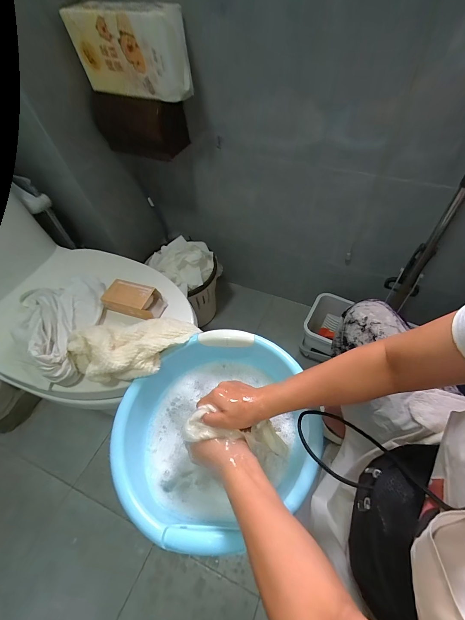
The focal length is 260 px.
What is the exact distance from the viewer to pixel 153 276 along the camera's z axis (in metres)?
0.70

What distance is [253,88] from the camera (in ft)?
2.44

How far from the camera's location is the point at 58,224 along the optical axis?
2.844 feet

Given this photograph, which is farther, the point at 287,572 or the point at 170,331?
the point at 170,331

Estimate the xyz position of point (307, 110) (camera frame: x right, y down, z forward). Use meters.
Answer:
(0.228, -0.583, 0.789)

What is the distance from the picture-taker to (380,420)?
1.476ft

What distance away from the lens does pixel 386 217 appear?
0.70m

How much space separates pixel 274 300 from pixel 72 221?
0.77 metres

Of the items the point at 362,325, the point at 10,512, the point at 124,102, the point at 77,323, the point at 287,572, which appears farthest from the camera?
the point at 10,512

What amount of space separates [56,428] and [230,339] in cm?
75.1

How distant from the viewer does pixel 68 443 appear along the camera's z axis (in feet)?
2.92

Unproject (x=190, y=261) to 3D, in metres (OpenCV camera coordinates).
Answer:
(-0.128, -0.153, 0.882)

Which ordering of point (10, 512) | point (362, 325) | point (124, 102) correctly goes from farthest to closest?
point (10, 512) → point (124, 102) → point (362, 325)

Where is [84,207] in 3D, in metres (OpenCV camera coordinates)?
(-0.426, -0.294, 0.837)

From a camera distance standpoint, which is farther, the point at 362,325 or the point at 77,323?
the point at 77,323

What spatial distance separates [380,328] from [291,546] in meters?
0.37

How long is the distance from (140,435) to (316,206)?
74.0 centimetres

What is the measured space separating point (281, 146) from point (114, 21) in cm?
60.9

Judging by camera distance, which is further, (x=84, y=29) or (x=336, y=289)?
(x=336, y=289)

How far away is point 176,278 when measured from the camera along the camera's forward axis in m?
0.88

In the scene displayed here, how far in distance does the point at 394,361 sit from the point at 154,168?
82.3 cm

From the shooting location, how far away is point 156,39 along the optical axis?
0.55 meters

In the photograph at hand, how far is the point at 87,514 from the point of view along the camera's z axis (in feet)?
2.50
